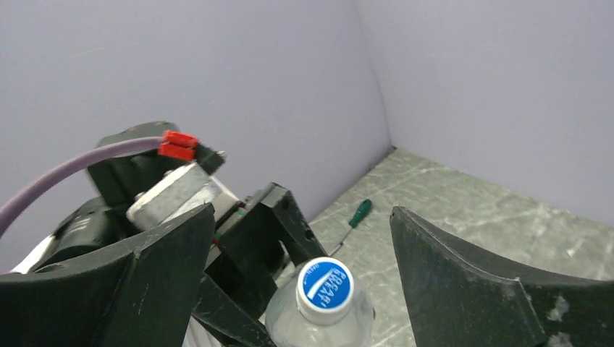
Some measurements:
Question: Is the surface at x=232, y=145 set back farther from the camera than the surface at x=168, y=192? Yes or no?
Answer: yes

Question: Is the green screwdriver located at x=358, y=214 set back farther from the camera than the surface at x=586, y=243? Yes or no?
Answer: yes

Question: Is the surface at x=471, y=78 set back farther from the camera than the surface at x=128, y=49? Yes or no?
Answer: yes

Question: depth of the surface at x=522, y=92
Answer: about 57.5 centimeters

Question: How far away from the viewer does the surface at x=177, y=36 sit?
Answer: about 58.2 centimeters

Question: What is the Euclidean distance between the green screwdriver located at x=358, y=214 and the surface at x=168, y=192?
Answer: about 68.3 centimeters

